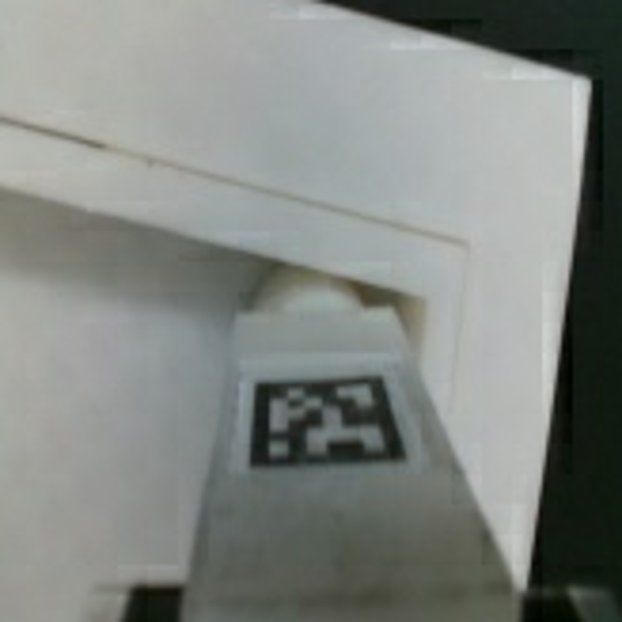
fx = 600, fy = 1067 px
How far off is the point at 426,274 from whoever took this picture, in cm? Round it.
Roughly 11 cm.

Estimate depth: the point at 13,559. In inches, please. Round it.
Roughly 6 in.

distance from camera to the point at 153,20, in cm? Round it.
Roughly 10 cm.

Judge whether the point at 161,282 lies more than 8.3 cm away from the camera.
Yes.

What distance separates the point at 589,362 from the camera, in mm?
Roughly 147 mm.

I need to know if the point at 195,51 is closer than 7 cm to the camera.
No.

